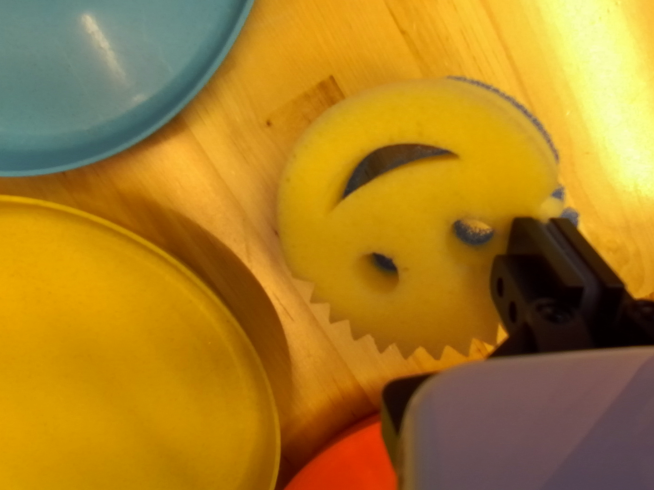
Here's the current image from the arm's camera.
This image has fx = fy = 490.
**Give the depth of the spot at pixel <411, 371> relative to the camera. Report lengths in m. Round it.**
0.26

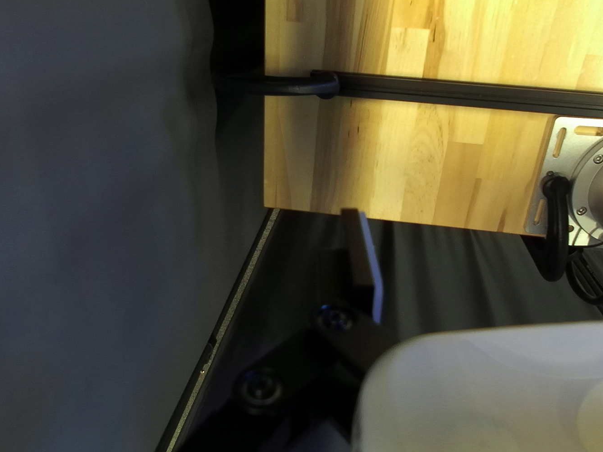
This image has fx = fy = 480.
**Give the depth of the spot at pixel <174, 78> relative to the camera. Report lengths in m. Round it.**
0.51

